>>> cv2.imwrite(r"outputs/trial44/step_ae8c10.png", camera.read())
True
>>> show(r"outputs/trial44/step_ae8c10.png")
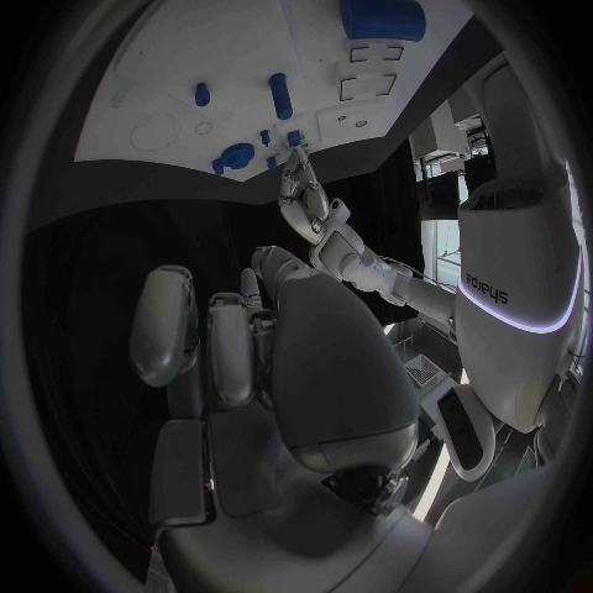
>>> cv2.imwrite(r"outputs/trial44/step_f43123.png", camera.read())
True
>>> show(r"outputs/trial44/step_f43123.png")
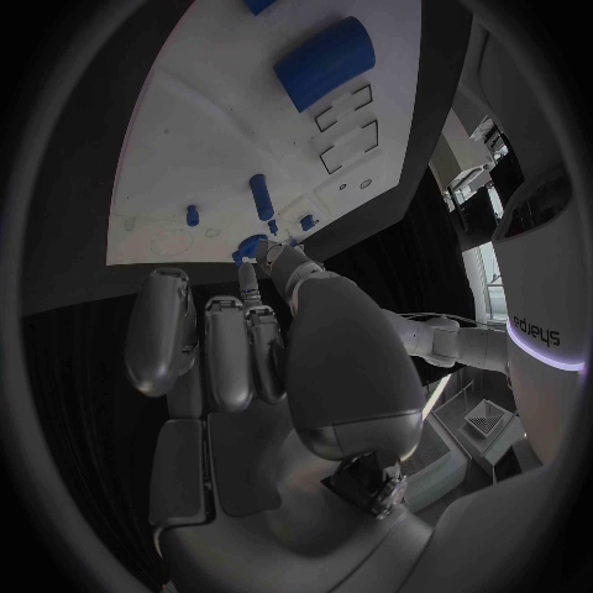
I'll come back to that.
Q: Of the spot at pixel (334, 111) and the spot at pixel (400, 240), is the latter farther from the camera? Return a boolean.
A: true
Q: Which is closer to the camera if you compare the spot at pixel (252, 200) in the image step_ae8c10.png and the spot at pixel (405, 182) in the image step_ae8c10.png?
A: the spot at pixel (252, 200) in the image step_ae8c10.png
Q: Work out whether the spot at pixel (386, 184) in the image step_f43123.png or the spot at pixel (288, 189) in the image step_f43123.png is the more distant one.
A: the spot at pixel (386, 184) in the image step_f43123.png
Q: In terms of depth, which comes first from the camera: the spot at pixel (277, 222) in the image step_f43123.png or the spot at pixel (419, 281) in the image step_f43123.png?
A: the spot at pixel (277, 222) in the image step_f43123.png
